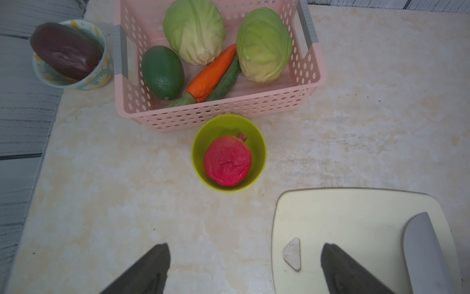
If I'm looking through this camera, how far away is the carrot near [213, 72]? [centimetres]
28.7 cm
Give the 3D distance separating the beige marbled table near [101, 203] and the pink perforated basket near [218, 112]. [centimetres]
23.8 cm
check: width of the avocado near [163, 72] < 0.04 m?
no
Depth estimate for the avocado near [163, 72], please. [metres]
0.256 m
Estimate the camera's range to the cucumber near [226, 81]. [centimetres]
29.0 cm
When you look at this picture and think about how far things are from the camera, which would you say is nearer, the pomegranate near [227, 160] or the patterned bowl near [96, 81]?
the pomegranate
